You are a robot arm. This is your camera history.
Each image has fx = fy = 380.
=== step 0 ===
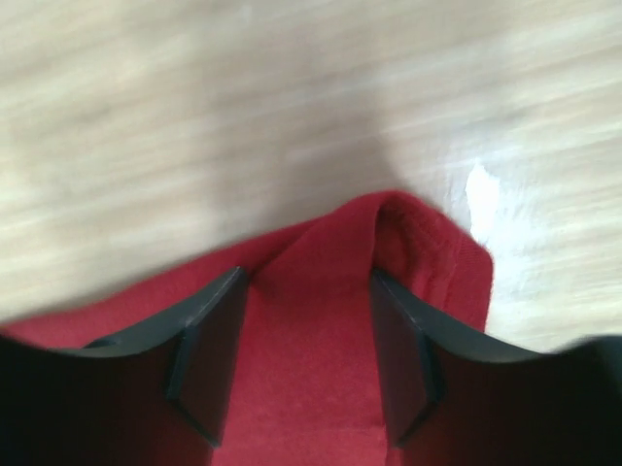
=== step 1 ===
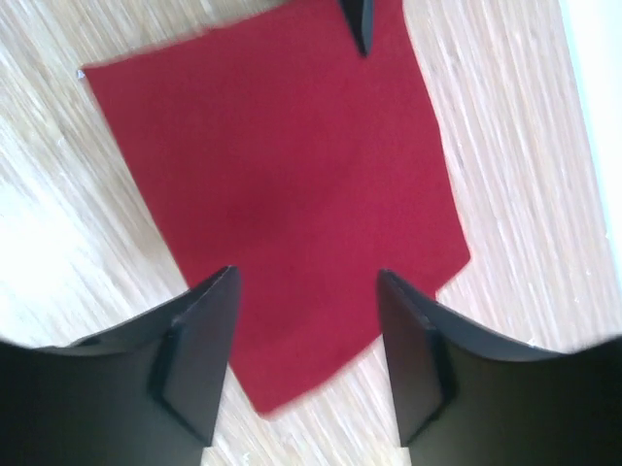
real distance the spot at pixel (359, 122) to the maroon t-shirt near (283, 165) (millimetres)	66
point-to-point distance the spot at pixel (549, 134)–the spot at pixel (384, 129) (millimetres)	225
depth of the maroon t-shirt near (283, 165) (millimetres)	249
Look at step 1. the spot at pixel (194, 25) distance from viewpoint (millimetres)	228
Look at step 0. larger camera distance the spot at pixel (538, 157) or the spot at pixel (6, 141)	spot at pixel (6, 141)
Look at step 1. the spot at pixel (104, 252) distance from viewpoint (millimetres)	219
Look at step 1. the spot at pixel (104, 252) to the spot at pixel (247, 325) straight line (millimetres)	100
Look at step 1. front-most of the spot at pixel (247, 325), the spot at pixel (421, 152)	spot at pixel (247, 325)
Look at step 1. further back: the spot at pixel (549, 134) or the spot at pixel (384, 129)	spot at pixel (549, 134)
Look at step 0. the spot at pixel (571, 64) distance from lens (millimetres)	128
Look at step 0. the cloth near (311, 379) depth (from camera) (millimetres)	169
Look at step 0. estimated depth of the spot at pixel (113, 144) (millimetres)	154
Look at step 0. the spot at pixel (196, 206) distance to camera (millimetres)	159
